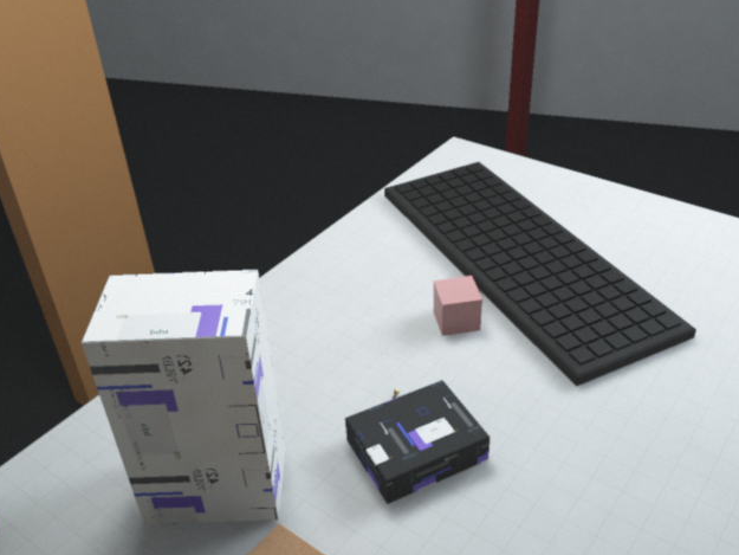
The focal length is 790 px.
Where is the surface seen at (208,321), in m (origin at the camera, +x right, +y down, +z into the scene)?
(-0.097, 0.026, 0.475)

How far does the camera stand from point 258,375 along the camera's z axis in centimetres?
50.2

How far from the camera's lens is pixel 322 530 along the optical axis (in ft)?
1.835

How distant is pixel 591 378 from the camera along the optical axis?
0.665 metres

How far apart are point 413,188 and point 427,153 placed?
6.642 ft

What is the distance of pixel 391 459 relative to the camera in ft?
1.882

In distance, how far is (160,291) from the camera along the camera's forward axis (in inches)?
19.72

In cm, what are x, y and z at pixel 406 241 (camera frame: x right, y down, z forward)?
(4.0, -3.8, 84.8)

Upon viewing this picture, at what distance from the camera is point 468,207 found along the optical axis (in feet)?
2.844

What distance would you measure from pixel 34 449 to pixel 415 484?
308 mm

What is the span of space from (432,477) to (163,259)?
6.421ft

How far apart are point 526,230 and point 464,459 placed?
31.7 centimetres

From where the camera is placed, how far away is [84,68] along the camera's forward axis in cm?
156.8

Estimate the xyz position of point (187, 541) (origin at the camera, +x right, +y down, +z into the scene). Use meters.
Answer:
(-0.129, 0.187, 0.557)

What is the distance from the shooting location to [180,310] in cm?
48.5

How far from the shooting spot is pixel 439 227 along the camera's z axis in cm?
83.7
